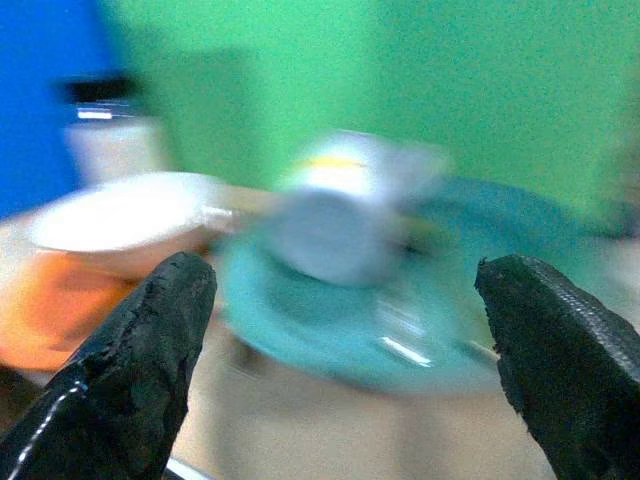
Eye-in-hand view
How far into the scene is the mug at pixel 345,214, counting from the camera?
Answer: 24.1 cm
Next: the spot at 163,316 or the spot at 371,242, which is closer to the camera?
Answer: The spot at 163,316
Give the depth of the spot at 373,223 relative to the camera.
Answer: 23.5 cm
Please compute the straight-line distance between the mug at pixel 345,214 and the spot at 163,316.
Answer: 17.5 cm
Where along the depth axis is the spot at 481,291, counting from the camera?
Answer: 10.1 cm
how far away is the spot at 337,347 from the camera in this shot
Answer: 21.5 cm
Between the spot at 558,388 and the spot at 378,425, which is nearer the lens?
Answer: The spot at 558,388
